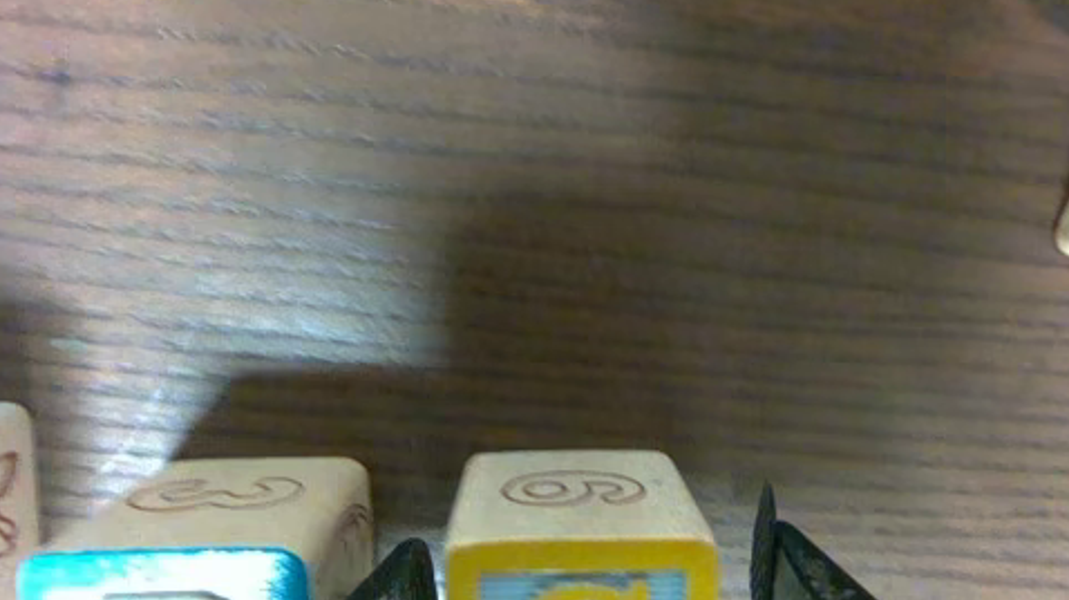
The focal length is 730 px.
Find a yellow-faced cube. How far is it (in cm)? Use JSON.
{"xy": [580, 551], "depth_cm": 7.7}
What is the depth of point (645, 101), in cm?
10.0
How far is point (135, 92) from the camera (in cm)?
9.6
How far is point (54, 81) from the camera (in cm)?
9.5
